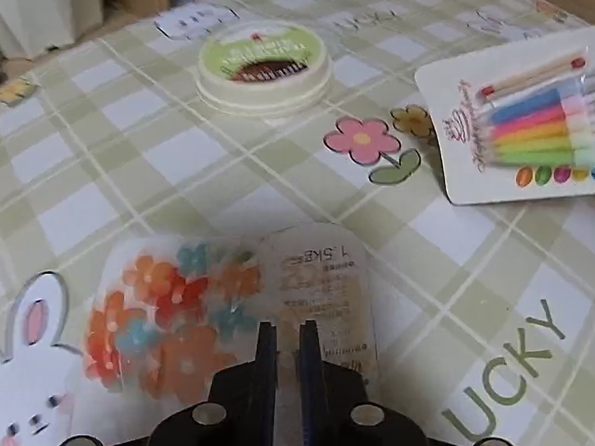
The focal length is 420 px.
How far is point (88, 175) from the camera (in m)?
0.205
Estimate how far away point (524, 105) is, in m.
0.154
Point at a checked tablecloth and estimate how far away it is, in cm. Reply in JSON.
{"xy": [84, 154], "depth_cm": 21.6}
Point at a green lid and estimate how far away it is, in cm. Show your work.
Location: (264, 69)
Opposite edges: (197, 69), (329, 69)
Size in pixels = 329 − 197 = 132 px
Actual size ≈ 7.9 cm
Depth = focal length × actual size ÷ size in pixels = 420 × 7.9 ÷ 132 = 25.1 cm
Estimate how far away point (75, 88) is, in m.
0.261
